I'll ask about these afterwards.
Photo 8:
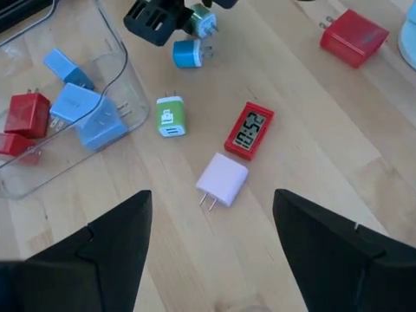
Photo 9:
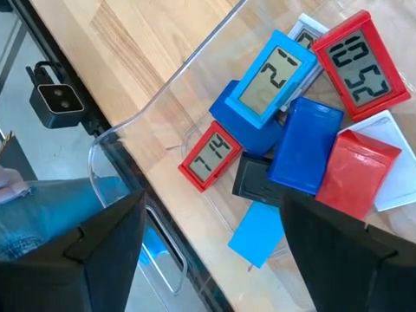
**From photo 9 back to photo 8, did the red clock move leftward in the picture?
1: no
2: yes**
2

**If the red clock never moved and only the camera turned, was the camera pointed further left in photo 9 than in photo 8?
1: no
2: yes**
2

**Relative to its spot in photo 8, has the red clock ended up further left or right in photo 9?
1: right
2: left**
1

